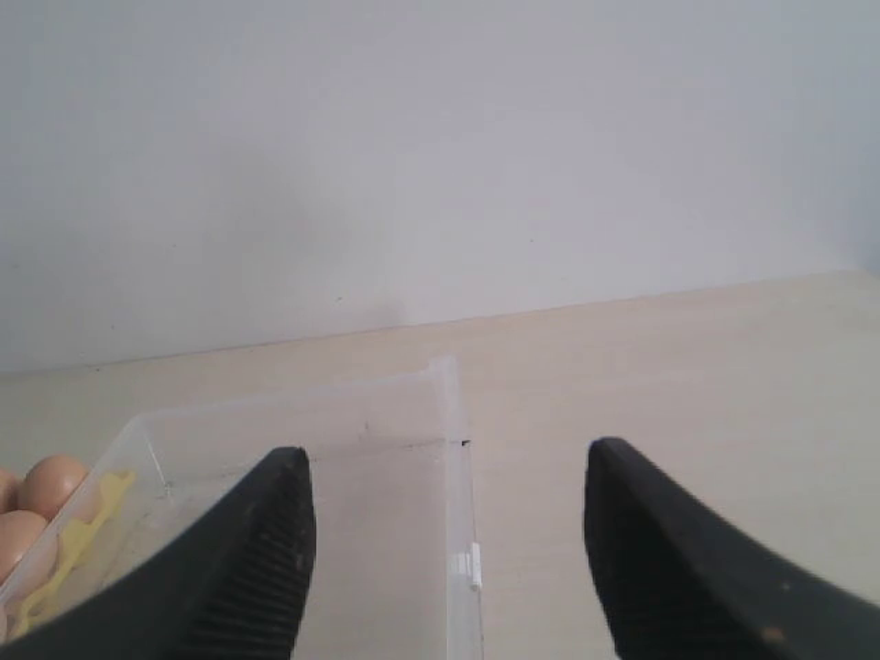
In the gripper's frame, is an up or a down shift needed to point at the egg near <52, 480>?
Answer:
Down.
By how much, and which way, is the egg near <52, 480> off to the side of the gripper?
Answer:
Left 23.2 cm.
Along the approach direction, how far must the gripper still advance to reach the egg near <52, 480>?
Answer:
25.4 cm.
